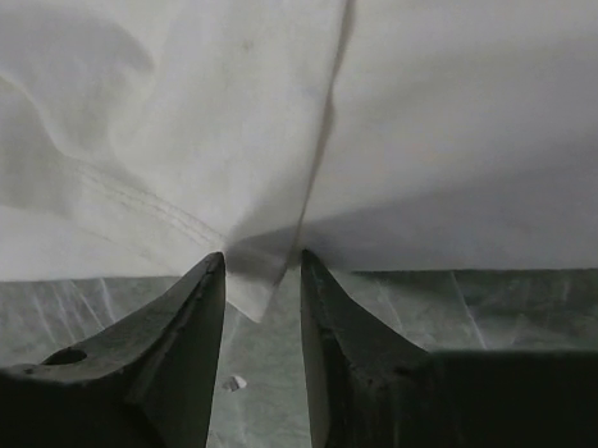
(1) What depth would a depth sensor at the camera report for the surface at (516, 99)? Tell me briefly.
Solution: Approximately 4.0 inches.
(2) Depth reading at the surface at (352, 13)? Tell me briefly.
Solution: About 4.2 inches from the camera.
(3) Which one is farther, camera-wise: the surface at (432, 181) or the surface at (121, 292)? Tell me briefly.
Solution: I'd go with the surface at (121, 292).
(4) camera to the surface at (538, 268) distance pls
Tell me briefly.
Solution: I'd say 4.7 inches.
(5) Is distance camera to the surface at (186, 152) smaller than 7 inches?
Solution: yes
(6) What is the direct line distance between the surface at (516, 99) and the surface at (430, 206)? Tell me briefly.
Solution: 1.3 inches or so.
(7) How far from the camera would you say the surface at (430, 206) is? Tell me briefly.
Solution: Roughly 4.8 inches.
